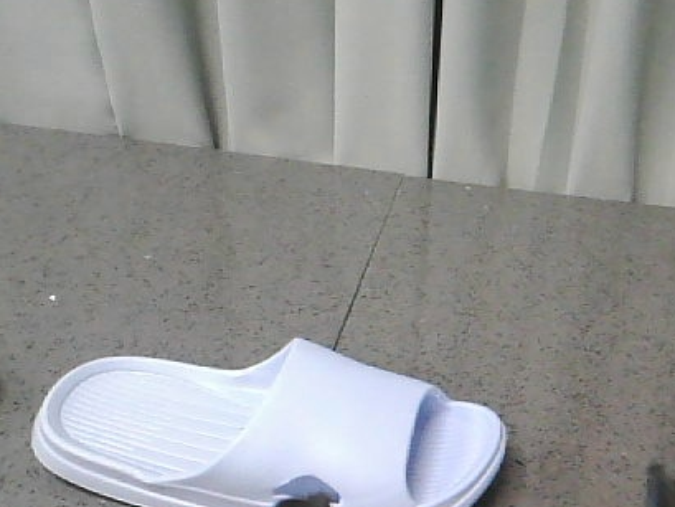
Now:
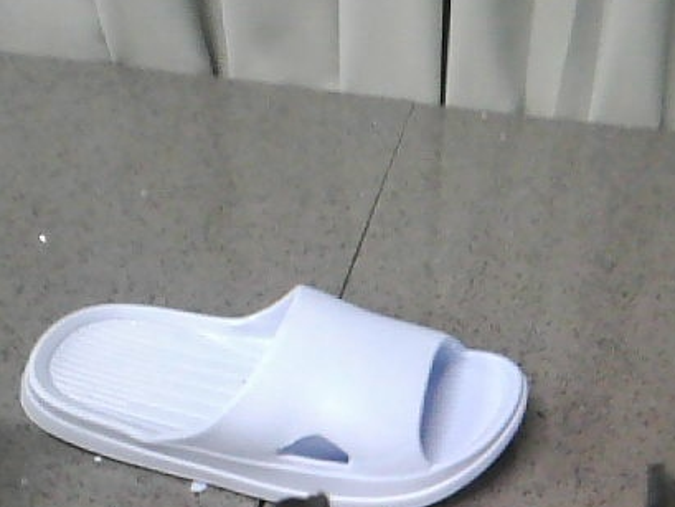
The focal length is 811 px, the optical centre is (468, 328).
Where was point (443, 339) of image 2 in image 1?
[428, 388]
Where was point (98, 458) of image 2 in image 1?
[103, 499]
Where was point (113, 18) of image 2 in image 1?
[122, 96]
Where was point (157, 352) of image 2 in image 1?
[161, 401]
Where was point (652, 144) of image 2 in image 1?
[625, 216]
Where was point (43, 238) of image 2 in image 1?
[53, 298]
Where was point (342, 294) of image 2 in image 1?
[335, 349]
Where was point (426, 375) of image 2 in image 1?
[413, 421]
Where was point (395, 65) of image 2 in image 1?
[386, 141]
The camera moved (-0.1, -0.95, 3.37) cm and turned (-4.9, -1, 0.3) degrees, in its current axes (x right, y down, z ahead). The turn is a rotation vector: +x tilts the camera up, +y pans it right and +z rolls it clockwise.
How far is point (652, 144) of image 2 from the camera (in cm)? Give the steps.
Same point in image 1: (625, 216)
Lens distortion: small
Without the rotation = (625, 216) rotated by (4.9, 1, -0.3) degrees = (642, 143)
Disparity in x = 642 - 652 = -10 px
Pixels from centre = 642 - 468 = 174 px
Depth = (focal length × move right - pixels from centre × move ahead) / disparity = (811 × (-0.1) - 174 × 3.37) / (-10) = (-81.1 - 586.38) / (-10) = -667.48 / (-10) = 66.7 cm
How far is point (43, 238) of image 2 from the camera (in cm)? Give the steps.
Same point in image 1: (53, 298)
Lens distortion: small
Without the rotation = (53, 298) rotated by (4.9, 1, -0.3) degrees = (68, 231)
Disparity in x = 68 - 43 = 25 px
Pixels from centre = 68 - 468 = -400 px
Depth = (focal length × move right - pixels from centre × move ahead) / disparity = (811 × (-0.1) - (-400) × 3.37) / 25 = (-81.1 - (-1348)) / 25 = 1266.9 / 25 = 50.7 cm
